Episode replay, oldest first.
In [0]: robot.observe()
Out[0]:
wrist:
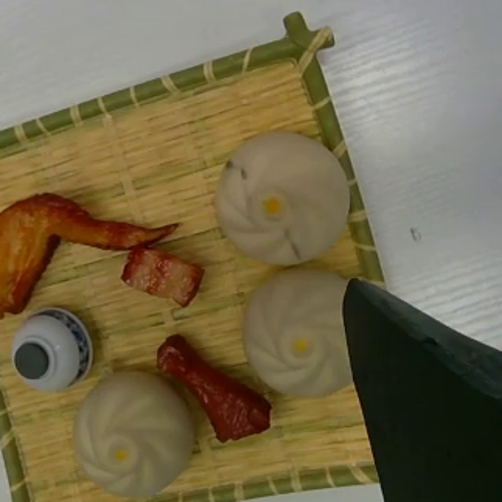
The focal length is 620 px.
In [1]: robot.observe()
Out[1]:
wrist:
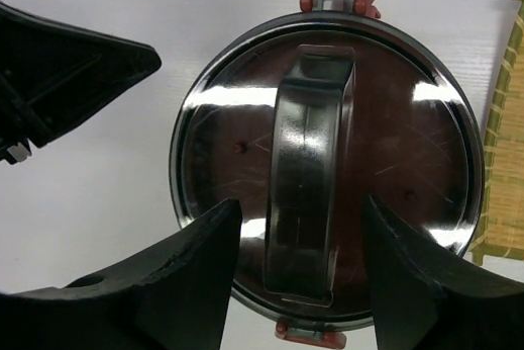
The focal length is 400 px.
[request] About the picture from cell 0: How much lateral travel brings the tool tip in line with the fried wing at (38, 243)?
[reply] Left: 6.6 centimeters
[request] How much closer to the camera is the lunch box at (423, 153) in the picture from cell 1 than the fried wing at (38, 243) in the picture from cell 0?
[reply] 13.0 centimeters
